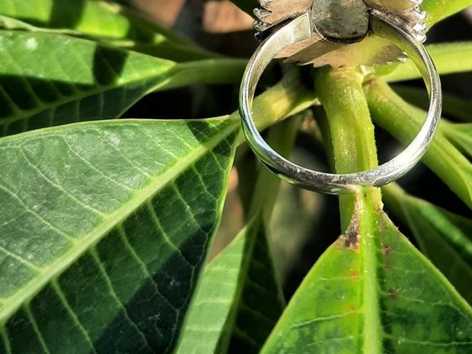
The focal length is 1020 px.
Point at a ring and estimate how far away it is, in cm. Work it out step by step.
Pixel: (315, 30)
Opposite edges: (240, 112), (440, 92)
Span in pixels = √((440 - 240)² + (112 - 92)²) = 201 px
Real span ≈ 2.1 cm
Distance = focal length · real span / span in pixels = 1020 · 2.1 / 201 = 10.7 cm
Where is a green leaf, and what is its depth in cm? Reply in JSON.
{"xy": [380, 331], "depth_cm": 9.7}
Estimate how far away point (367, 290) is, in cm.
10.0
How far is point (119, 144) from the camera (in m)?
0.107
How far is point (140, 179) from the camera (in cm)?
10.7
